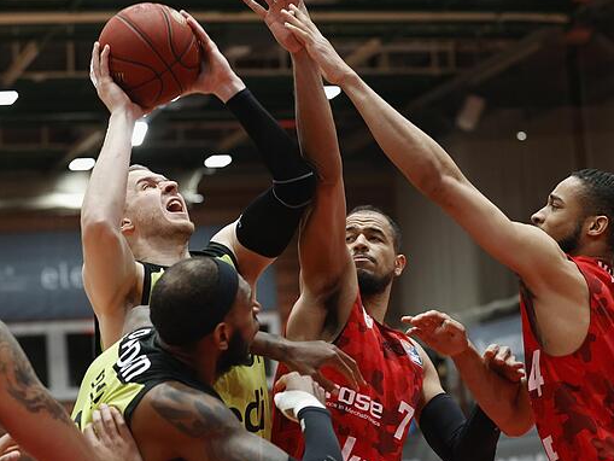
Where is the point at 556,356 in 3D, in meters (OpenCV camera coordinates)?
(0.79, 0.40, 4.14)

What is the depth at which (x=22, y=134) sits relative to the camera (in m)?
17.4

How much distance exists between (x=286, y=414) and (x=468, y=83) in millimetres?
13408

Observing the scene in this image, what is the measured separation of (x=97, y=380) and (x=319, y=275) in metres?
0.95

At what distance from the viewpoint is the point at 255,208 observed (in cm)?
430

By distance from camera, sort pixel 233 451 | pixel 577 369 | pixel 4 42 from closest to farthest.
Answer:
pixel 233 451 → pixel 577 369 → pixel 4 42

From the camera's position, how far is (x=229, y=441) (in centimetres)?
319

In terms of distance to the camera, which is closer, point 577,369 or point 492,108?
point 577,369

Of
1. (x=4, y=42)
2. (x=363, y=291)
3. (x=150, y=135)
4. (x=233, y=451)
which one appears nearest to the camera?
(x=233, y=451)

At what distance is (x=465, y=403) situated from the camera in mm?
16159

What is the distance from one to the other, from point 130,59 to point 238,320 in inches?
46.6

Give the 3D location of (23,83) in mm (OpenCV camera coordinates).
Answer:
(-3358, -1738, 15300)

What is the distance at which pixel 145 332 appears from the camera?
3.64 meters

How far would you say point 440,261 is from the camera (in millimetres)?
17739

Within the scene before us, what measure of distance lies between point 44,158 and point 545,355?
567 inches

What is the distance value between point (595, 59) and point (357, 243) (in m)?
10.4

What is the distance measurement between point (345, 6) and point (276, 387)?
1010 centimetres

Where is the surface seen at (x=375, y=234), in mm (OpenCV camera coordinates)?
(256, 16, 4880)

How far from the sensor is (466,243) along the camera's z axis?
17236 mm

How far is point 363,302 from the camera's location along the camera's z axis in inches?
195

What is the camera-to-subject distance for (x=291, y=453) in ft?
13.6

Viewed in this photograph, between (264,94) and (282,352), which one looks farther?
(264,94)

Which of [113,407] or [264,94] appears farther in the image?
[264,94]
